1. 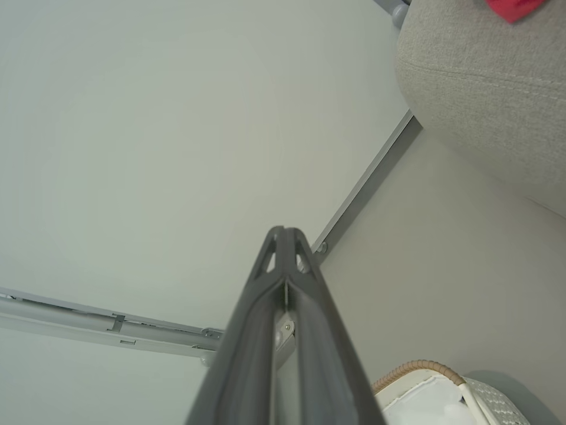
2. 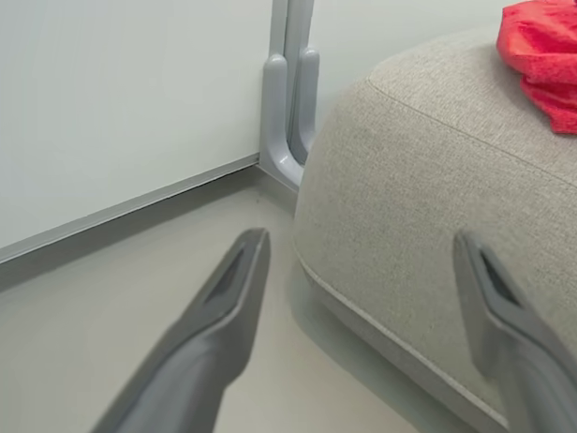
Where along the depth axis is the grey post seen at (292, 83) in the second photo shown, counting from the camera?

About 28 inches.

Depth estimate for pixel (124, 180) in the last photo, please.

Pixel (124, 180) in the last photo sits about 24 inches away.

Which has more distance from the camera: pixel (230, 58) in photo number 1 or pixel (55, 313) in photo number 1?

That would be pixel (55, 313) in photo number 1.

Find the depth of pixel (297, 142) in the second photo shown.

It's 31 inches away.

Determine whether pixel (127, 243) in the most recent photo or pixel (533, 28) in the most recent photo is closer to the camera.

Pretty sure it's pixel (533, 28) in the most recent photo.

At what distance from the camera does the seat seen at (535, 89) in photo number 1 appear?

Depth: 7 inches.

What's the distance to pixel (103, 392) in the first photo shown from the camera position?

Pixel (103, 392) in the first photo shown sits about 24 inches away.

